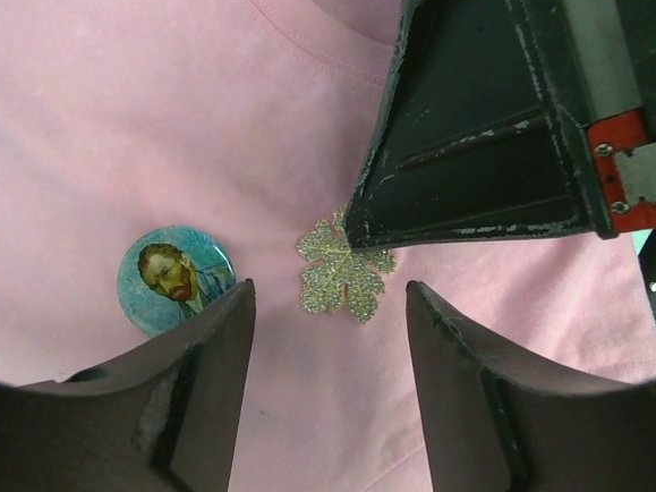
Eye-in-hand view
depth diff pixel (320, 45) - pixel (98, 486)	111 millimetres
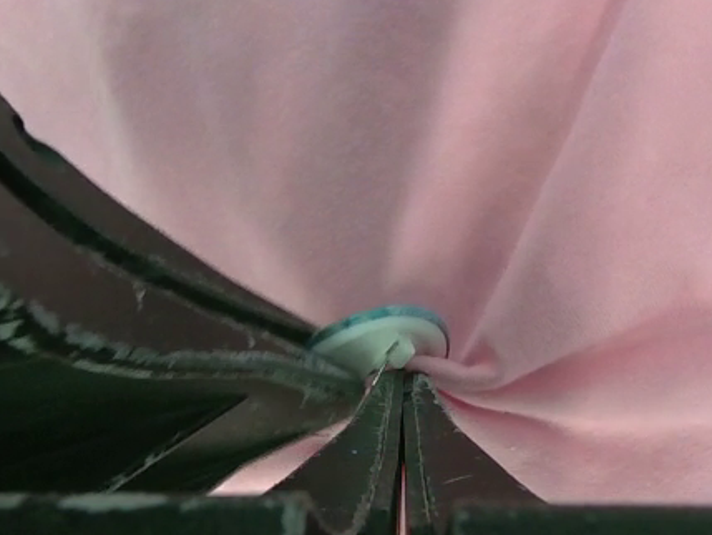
depth diff pixel (55, 42) - pixel (516, 464)	32 millimetres
